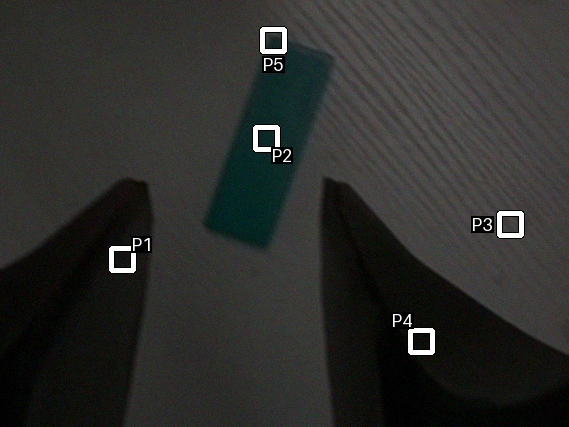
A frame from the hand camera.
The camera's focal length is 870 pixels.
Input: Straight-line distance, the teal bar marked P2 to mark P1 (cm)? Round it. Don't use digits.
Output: Twenty centimetres.
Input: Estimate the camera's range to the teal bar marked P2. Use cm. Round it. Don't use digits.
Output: Thirty-two centimetres.
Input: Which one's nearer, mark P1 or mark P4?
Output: Mark P4.
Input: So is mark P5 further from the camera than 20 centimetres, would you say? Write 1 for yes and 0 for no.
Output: 1
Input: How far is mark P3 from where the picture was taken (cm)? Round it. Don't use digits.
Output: Thirty-three centimetres.
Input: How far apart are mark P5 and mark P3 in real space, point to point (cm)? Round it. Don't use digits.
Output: Eleven centimetres.
